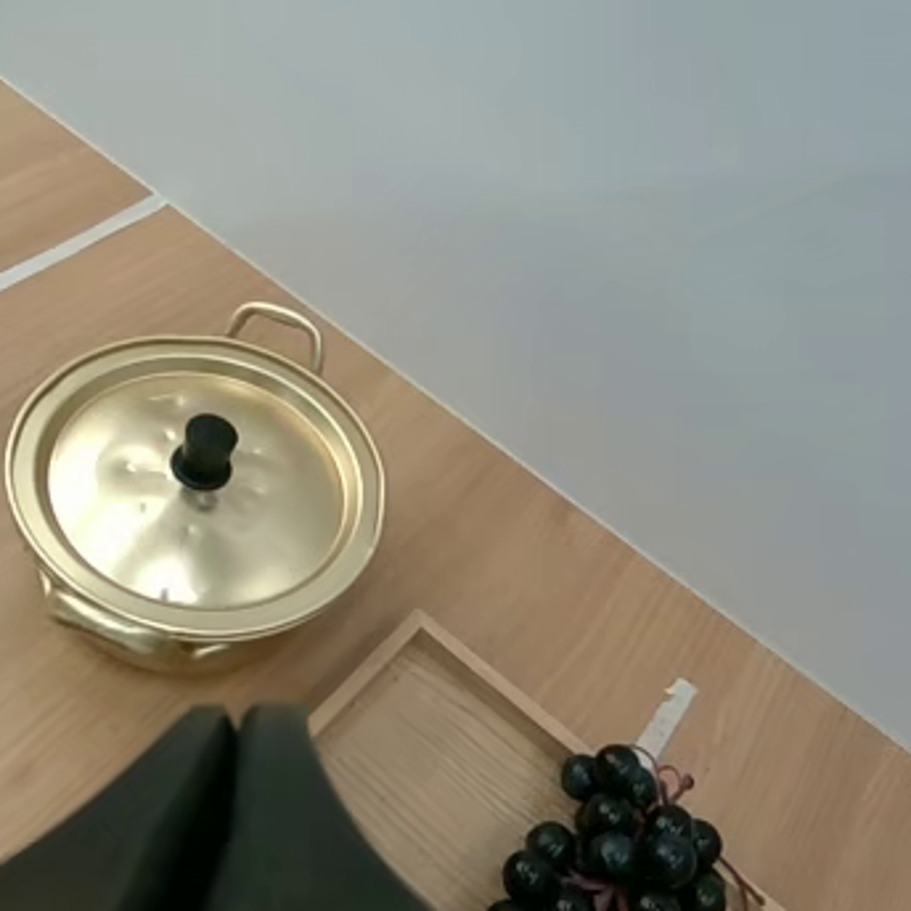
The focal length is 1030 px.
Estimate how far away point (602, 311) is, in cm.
52.5
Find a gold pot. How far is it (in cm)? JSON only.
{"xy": [197, 485], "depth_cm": 45.0}
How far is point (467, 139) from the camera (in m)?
0.521
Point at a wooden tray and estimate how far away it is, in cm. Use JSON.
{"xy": [443, 758], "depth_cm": 47.3}
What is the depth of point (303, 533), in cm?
45.7
